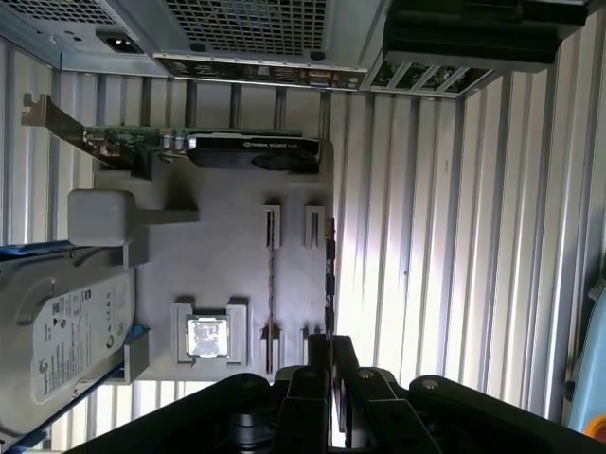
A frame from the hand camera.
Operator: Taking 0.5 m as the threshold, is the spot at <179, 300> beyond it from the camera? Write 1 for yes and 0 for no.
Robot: 0
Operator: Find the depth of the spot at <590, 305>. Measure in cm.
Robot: Roughly 33.8 cm
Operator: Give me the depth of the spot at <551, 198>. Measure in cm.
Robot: Roughly 33.5 cm
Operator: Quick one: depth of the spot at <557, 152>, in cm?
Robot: Roughly 33.2 cm
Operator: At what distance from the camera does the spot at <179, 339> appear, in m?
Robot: Roughly 0.320 m
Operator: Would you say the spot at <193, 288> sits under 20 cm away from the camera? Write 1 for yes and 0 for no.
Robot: 0
